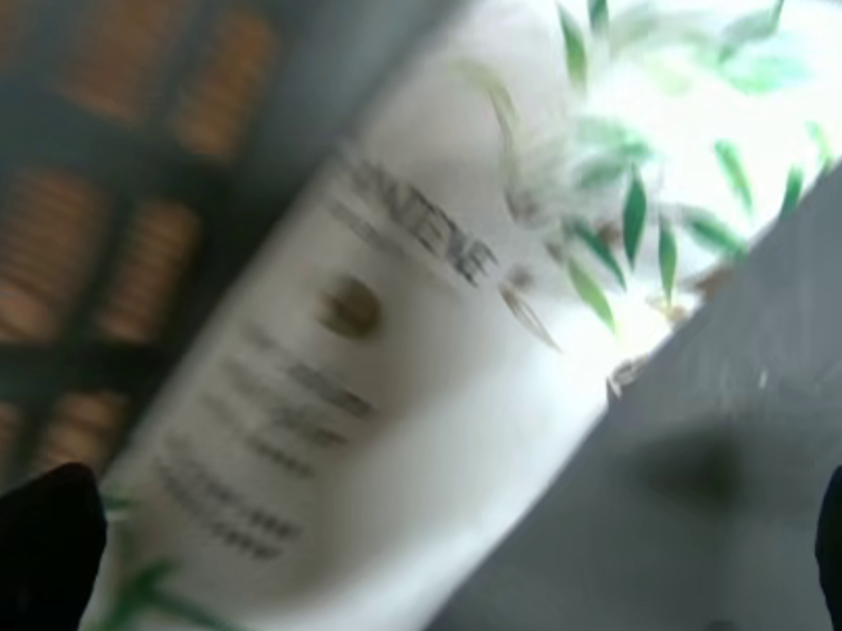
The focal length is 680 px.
Question: If we only count the gripper's forward direction, how far is the white tube near (405,305) from the fingertips?
Answer: 2.5 centimeters

Question: Exercise: find the lateral displacement from the fingertips to the white tube near (405,305).
Answer: left: 0.6 centimeters

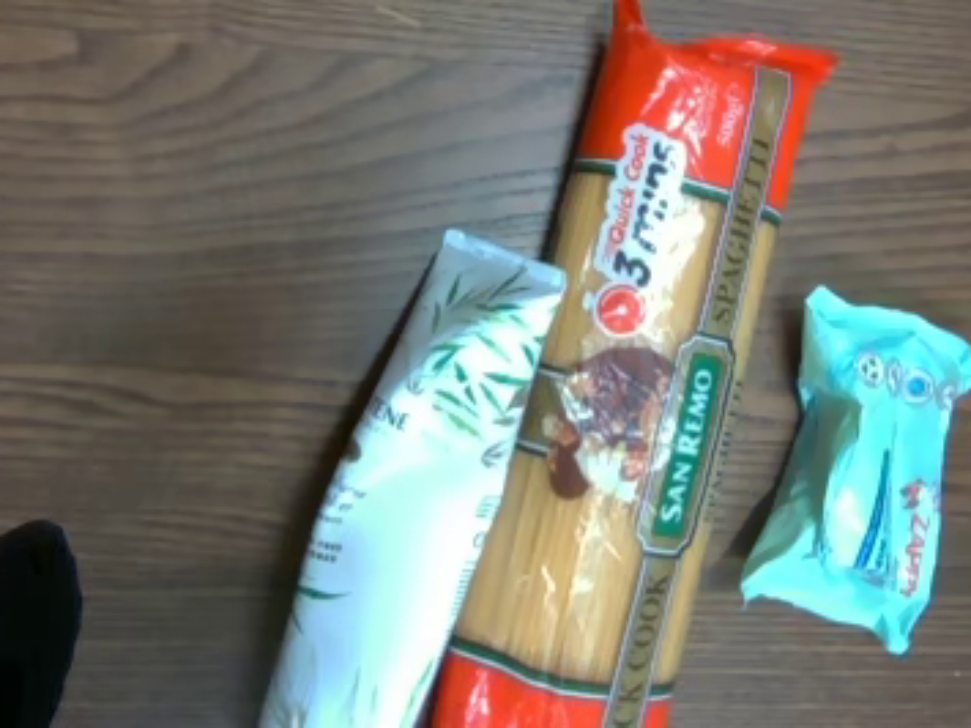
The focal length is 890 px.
Question: If we only count the gripper's forward direction, how far is the spaghetti pack near (646,422) from the fingertips?
Answer: 18.8 centimeters

Question: Exercise: find the lateral displacement from the fingertips to the spaghetti pack near (646,422).
Answer: right: 4.0 centimeters

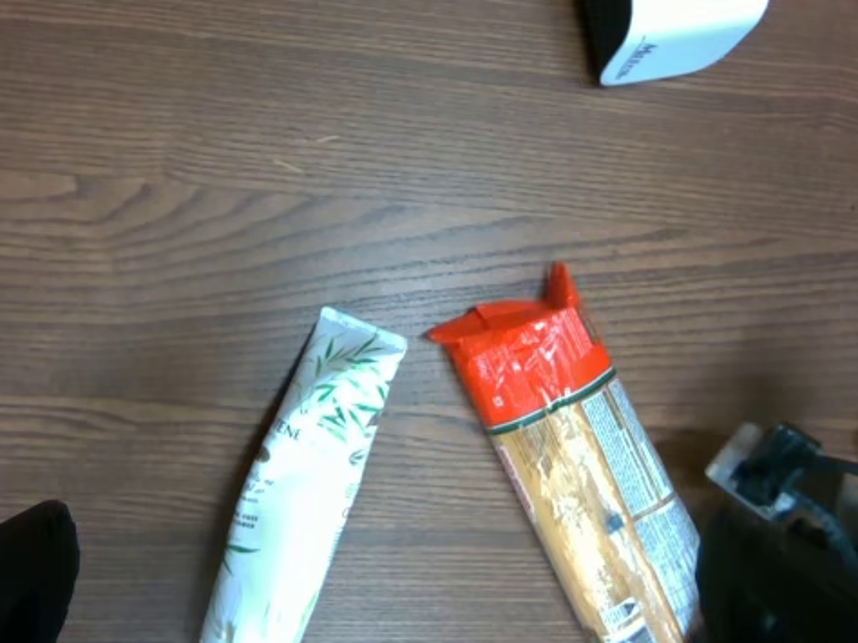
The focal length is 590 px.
Question: If we only count the gripper's forward direction, how far is the tube from the fingertips?
Answer: 15.8 centimeters

Question: Exercise: find the lateral displacement from the fingertips to the scanner.
Answer: right: 16.6 centimeters

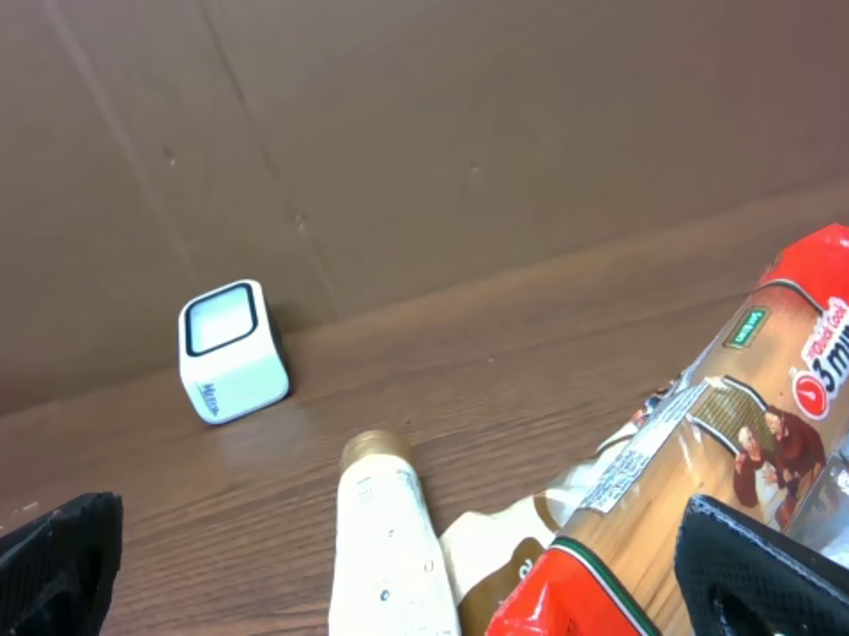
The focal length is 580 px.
Question: If we only count the gripper's forward direction, how far is the gold cap from the fingertips?
Answer: 21.2 centimeters

Question: Exercise: find the lateral displacement from the fingertips to the long red-and-orange noodle pack.
Answer: right: 12.1 centimeters

